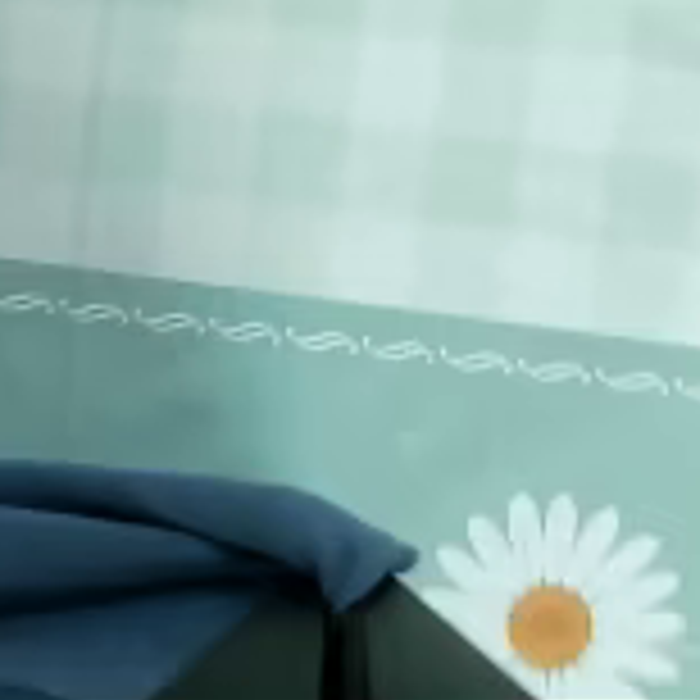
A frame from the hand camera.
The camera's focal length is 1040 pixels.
**For the log: distance between the point at (379, 138) and the point at (475, 506) in mm? Answer in JSON.**
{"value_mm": 180}

**Q: distance between the point at (225, 47) and the point at (584, 270) in mm? Answer in JSON.**
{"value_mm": 198}

**From this vantage point, how far off is the point at (643, 156) in mm? Answer in JSON.**
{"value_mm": 491}

**I'd like the distance from the camera to the point at (475, 506). Give it in mm. Answer in JSON.**
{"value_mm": 494}

